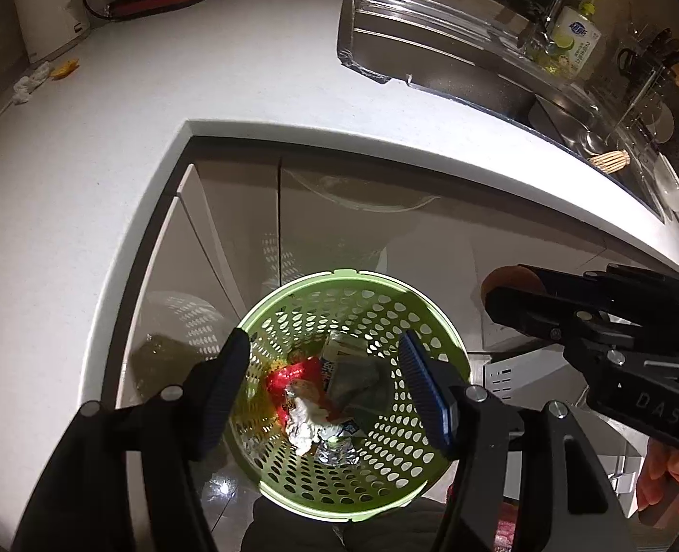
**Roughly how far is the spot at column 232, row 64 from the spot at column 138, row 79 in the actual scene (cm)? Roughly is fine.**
~10cm

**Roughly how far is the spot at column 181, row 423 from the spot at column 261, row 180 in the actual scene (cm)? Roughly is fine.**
~23cm

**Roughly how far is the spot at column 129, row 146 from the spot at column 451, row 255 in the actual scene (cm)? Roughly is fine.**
~35cm

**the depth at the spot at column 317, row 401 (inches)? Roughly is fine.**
Maybe 17in.

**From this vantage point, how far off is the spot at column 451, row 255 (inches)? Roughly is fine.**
I'd estimate 14in.

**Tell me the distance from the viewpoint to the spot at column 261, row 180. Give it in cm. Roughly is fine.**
It's 25cm away.

